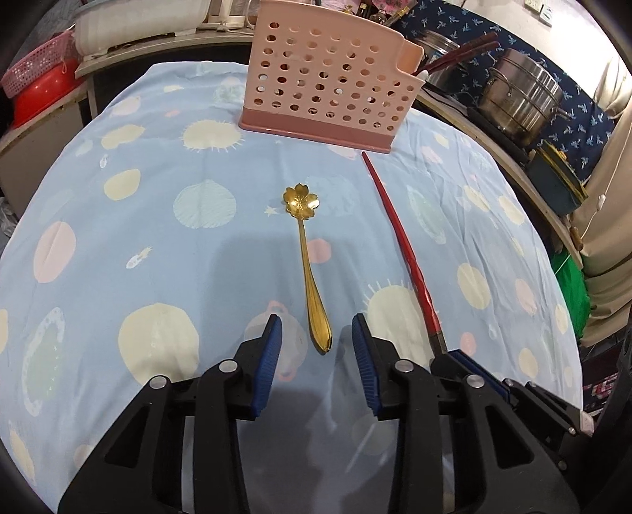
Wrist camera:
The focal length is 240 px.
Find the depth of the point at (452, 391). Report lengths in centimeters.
6.8
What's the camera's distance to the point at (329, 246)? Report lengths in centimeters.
16.6
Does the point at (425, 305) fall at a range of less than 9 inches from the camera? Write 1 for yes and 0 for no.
1
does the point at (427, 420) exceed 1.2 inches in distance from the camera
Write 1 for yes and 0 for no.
1
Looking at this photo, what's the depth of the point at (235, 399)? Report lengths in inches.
2.5
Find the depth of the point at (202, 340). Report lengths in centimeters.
10.9
